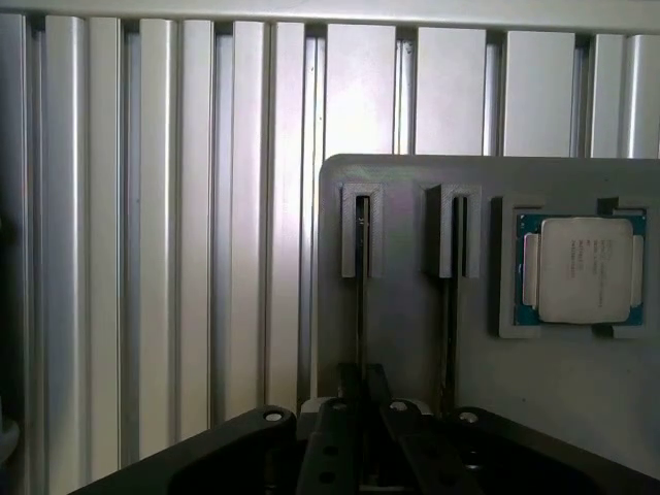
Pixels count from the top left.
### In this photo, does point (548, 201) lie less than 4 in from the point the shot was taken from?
No

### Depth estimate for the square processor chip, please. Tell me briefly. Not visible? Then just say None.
Somewhere near 6.2 in.

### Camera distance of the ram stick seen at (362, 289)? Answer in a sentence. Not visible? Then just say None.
It's roughly 6.4 in from the lens.

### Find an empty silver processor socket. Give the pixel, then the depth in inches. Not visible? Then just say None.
None

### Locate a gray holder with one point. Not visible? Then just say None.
(413, 340)

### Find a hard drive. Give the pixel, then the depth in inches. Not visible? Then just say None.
None

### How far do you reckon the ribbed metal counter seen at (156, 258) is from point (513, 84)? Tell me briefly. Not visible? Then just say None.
Roughly 6.8 in.

